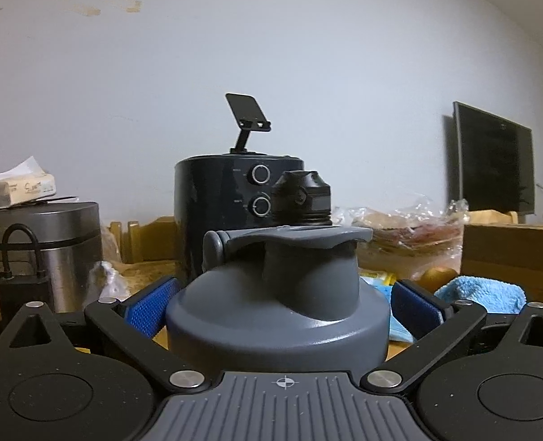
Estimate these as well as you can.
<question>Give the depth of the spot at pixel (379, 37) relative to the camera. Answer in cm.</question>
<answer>122.3</answer>
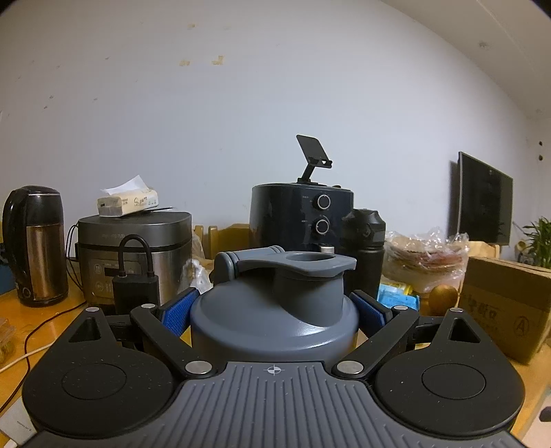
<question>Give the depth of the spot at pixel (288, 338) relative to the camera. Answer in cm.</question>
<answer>9.4</answer>
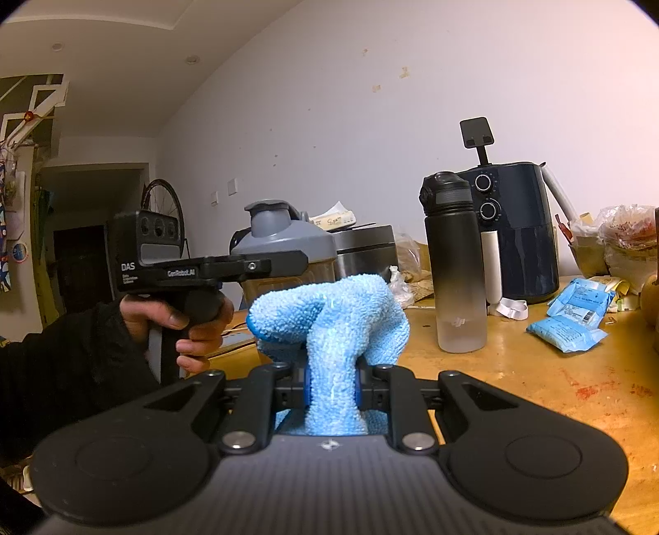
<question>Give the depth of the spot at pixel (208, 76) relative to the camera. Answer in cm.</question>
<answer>183.6</answer>
